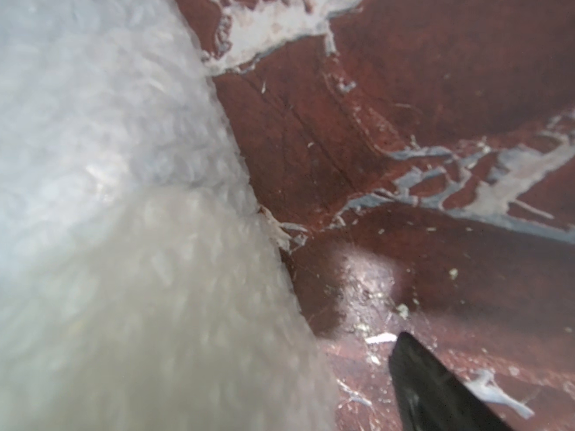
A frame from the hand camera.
On the wrist cam picture, the bubble wrap at [130, 343] is away from where the fingers aim, vertically, by 0.028 meters up.
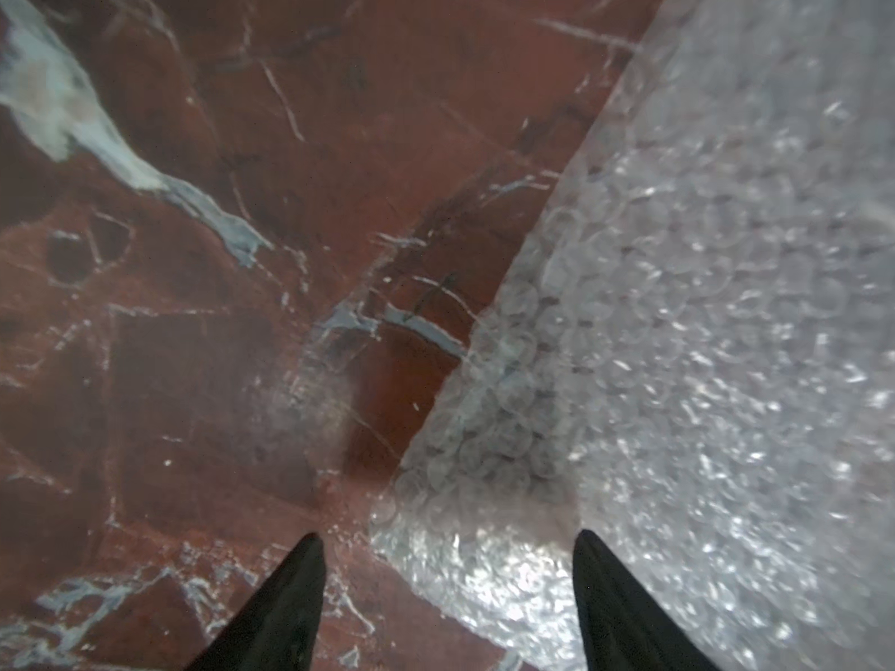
On the wrist cam picture, the bubble wrap at [715, 390] is away from where the fingers aim, vertically, by 0.032 meters up.
